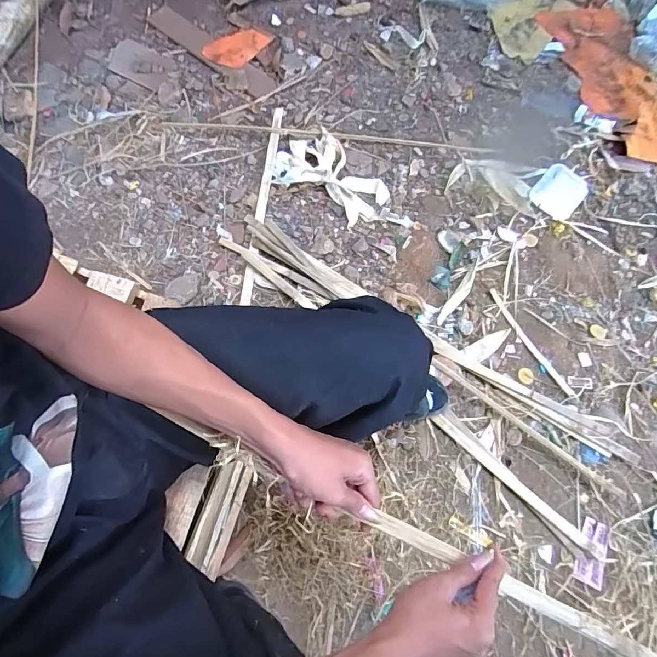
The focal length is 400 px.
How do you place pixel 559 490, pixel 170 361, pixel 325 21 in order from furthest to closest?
pixel 325 21
pixel 559 490
pixel 170 361

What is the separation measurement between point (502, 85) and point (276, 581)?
1478 mm

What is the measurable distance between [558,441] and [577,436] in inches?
1.61

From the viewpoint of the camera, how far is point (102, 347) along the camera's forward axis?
0.33m

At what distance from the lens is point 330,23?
132.5 centimetres

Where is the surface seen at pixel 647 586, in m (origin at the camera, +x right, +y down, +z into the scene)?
(0.615, 0.498, 0.759)

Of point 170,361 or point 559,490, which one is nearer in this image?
point 170,361

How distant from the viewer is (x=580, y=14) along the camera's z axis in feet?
4.40

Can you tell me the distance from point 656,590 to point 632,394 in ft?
1.29

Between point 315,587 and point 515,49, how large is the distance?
1.58 metres

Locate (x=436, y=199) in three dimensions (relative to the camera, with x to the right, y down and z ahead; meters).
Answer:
(0.290, -0.344, 1.093)

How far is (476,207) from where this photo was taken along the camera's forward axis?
108.4 centimetres

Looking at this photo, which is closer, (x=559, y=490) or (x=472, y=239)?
(x=559, y=490)

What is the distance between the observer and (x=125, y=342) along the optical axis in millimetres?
339

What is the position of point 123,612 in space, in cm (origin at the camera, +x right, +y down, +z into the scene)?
(-17.4, 24.1, 32.3)

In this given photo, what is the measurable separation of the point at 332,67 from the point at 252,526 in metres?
1.30

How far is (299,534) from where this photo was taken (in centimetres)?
73.8

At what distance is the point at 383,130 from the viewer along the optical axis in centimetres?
117.2

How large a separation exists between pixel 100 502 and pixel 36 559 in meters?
0.06

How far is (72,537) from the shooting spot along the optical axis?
33.8cm

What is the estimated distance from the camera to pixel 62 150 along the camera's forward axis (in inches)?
41.86

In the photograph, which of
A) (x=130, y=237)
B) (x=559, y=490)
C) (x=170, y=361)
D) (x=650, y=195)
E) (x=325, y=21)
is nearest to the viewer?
(x=170, y=361)

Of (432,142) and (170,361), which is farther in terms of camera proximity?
(432,142)
